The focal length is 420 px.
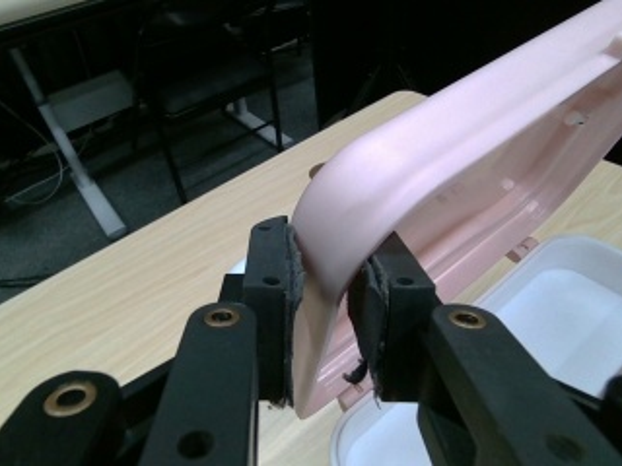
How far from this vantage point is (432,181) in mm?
85

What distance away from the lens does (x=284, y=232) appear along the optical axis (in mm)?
99

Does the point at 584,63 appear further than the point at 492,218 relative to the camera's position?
No

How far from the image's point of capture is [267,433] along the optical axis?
32.5 cm

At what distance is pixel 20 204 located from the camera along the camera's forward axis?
1644 mm

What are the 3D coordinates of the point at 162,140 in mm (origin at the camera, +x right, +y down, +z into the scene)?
(-466, -289, 1292)

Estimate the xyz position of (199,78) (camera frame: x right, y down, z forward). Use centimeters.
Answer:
(-35.5, -49.0, 131.5)

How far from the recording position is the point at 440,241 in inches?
9.62

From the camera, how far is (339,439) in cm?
19.8

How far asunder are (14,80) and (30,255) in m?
0.641

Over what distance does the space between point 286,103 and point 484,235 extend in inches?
76.76

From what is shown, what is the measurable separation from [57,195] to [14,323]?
1470 mm

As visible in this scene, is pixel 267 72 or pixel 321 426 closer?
pixel 321 426

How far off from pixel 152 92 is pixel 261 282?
4.350 ft

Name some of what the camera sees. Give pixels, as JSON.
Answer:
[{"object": "pink lid", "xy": [498, 146]}]

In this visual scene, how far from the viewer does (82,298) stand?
1.431 feet

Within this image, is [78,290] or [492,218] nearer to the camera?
[492,218]

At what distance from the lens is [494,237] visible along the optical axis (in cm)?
25.9
